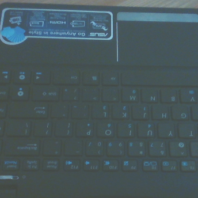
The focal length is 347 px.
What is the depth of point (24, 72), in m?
0.312
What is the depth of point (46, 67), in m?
0.315
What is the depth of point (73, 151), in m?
0.289
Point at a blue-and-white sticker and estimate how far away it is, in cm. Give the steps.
Pixel: (55, 25)
Opposite edges: (0, 26), (112, 26)
Span in pixels = 112 − 0 = 112 px
Physical span ≈ 10.5 cm
Distance from the camera = focal length × physical span ÷ span in pixels = 347 × 10.5 ÷ 112 = 32.5 cm
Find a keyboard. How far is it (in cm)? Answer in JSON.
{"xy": [133, 117], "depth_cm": 30.2}
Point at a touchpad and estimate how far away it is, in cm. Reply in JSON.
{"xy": [160, 42], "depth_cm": 33.0}
